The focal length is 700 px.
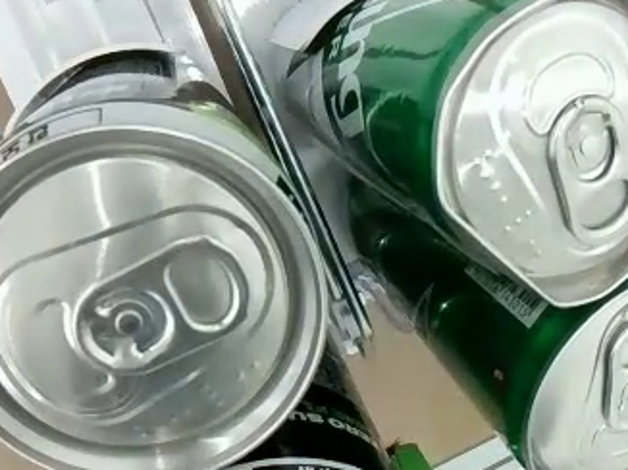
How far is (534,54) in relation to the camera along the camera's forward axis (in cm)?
9.6

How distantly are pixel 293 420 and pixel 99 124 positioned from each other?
5.9 centimetres

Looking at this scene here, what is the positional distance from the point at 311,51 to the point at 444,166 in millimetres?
84

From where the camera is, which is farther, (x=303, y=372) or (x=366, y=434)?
(x=366, y=434)

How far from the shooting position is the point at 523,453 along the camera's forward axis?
121 mm

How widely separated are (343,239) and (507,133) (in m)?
0.142

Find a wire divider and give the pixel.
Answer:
[243,54]

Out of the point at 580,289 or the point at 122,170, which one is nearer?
the point at 122,170

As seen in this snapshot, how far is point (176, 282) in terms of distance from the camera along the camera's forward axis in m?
0.087

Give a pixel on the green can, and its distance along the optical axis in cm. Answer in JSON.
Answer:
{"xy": [619, 391], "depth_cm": 12.0}

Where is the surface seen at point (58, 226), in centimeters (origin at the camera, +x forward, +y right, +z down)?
(8.3, -3.2, -0.1)

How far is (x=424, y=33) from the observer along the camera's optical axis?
0.364ft

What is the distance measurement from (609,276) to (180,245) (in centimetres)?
7.1

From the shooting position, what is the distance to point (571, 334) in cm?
11.4

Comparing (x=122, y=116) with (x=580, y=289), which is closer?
(x=122, y=116)

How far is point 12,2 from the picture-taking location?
19.4 cm

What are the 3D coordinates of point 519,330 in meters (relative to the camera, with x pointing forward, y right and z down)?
(0.124, 0.038, 0.017)

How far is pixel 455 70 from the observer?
95mm

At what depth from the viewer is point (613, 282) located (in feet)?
0.359
